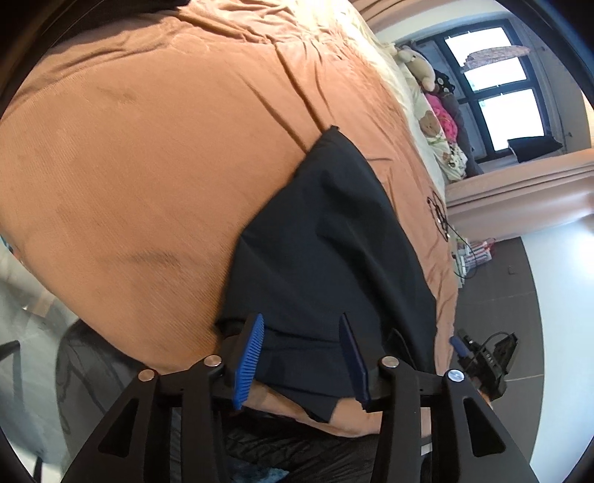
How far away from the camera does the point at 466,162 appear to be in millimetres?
1376

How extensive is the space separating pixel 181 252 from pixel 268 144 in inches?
5.72

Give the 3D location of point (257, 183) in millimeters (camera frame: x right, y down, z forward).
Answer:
(-33, -64, 193)

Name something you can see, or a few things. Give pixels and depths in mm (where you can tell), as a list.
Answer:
- dark-framed window (494, 86)
- dark navy folded fabric pants (327, 238)
- orange-brown bedspread (149, 167): 124 mm

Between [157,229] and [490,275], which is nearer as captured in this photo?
[157,229]

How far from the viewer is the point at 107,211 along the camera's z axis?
102 millimetres

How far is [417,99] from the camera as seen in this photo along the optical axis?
1.121 metres

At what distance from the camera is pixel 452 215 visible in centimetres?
156.0

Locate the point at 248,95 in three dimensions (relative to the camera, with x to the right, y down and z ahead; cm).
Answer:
(-5.2, -18.0, 20.6)

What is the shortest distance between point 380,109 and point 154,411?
32.53 inches

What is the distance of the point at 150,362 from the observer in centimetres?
11.0

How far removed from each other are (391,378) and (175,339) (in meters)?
0.122

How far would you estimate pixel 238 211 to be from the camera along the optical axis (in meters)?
0.173

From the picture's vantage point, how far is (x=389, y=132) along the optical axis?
569 millimetres

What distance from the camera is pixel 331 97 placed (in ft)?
1.217

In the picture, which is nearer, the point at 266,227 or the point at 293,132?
the point at 266,227

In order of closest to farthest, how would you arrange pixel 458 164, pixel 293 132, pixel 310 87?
1. pixel 293 132
2. pixel 310 87
3. pixel 458 164
